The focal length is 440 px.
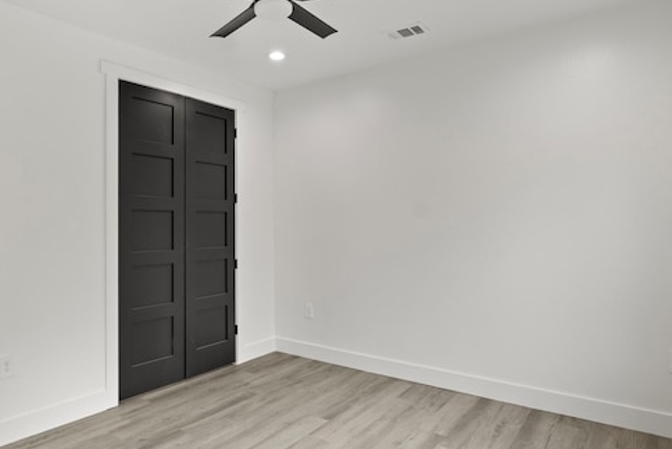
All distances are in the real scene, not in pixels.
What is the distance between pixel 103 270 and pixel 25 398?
93 cm

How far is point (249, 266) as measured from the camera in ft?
14.3

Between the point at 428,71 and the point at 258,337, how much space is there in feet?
9.63

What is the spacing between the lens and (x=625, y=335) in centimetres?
296

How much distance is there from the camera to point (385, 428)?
9.40ft

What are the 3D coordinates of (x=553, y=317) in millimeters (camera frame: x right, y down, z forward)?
(1508, 655, 3206)

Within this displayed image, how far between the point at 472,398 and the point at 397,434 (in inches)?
35.4

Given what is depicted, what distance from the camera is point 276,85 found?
14.7 feet

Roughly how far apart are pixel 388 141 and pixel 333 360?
6.91 feet

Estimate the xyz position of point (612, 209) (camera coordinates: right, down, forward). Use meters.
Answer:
(1.78, -0.09, 3.01)

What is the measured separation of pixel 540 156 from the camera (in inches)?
128

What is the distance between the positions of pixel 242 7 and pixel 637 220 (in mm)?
2843

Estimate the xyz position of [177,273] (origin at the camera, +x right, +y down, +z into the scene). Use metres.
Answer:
(-1.34, 0.41, 3.62)

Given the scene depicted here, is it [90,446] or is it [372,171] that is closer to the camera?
[90,446]

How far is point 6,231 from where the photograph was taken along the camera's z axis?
257 cm

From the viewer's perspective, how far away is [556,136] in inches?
126

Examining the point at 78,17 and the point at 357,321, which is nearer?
the point at 78,17

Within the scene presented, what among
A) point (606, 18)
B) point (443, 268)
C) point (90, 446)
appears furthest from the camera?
point (443, 268)

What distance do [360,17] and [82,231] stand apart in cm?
241

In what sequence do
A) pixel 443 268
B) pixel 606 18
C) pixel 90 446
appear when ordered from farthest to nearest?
1. pixel 443 268
2. pixel 606 18
3. pixel 90 446

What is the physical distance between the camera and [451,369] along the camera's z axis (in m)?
3.60

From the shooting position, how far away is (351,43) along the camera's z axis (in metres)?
3.48

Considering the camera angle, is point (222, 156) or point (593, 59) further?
point (222, 156)
